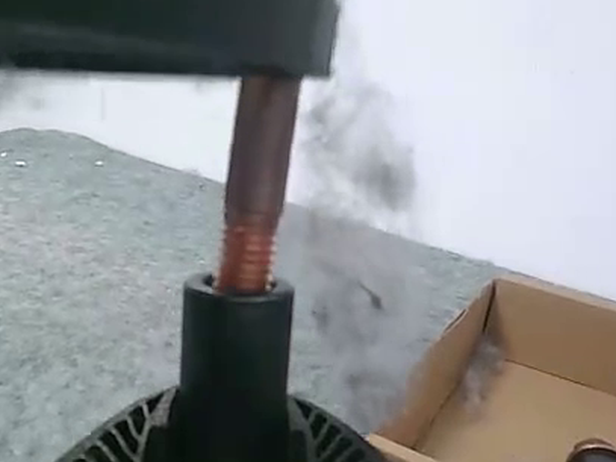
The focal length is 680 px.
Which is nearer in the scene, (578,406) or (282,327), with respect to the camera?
(282,327)

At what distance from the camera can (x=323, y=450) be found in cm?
10.9

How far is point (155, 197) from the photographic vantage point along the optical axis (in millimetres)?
517

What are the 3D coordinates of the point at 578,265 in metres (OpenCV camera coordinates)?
(0.172, 0.023, 0.444)

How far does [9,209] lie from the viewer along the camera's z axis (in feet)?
1.523

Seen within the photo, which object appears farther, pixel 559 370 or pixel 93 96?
pixel 93 96

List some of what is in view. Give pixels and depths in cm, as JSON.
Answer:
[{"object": "black sleeve", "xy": [232, 387], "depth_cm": 11.1}]

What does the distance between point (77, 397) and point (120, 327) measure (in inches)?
2.34

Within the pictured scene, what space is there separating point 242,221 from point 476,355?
0.856 feet

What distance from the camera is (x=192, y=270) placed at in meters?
0.404

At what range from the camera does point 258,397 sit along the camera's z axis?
0.113 m

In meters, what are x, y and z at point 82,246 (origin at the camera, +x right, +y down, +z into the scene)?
(-0.141, 0.009, 0.422)

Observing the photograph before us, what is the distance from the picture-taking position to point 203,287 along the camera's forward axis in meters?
0.114

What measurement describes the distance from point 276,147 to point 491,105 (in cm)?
36.7

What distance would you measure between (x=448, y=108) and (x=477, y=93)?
0.069ft

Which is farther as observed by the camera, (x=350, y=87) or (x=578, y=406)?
(x=350, y=87)

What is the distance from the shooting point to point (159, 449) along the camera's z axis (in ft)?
0.360

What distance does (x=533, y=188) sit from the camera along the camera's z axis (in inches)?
17.64
